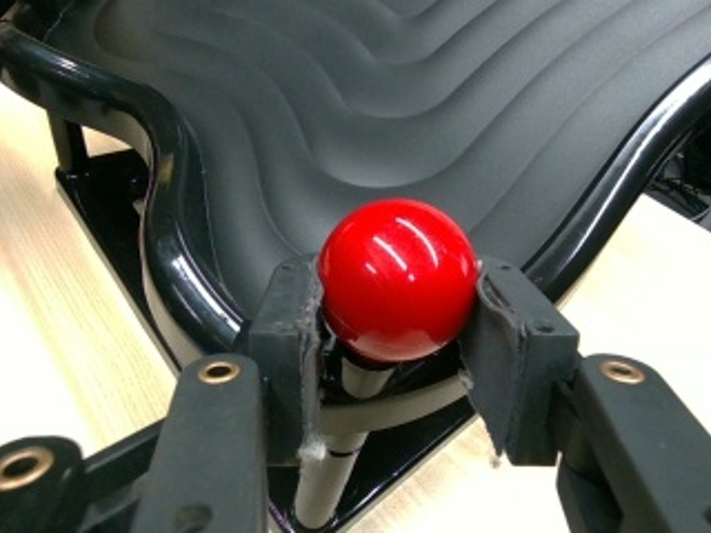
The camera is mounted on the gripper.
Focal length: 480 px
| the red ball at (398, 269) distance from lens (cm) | 8.4 |
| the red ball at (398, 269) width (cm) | 2.8 |
